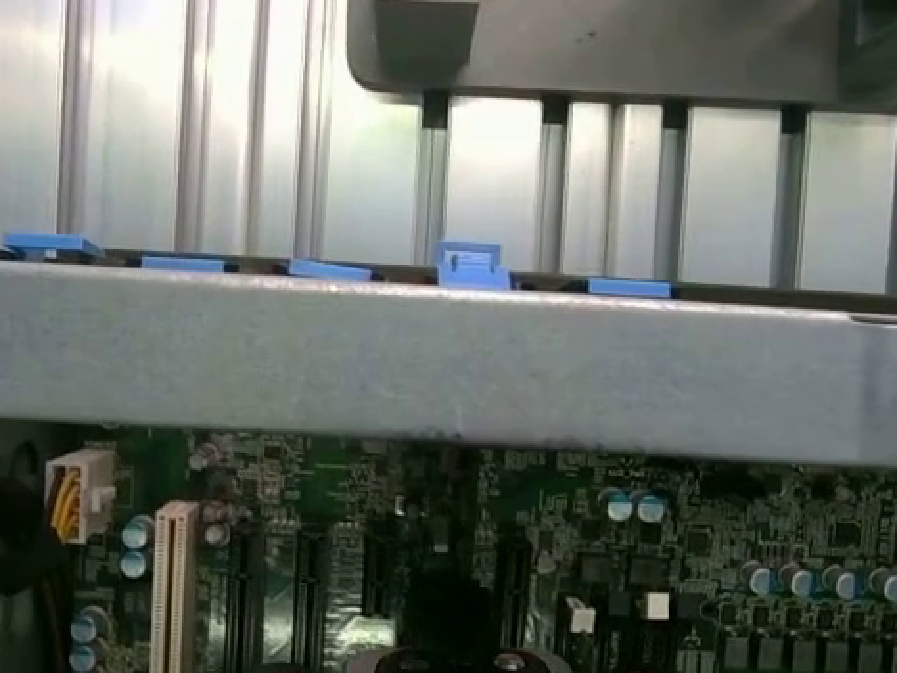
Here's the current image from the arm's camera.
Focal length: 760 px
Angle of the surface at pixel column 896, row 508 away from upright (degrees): 87
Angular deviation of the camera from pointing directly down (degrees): 4
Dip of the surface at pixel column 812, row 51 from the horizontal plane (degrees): 2
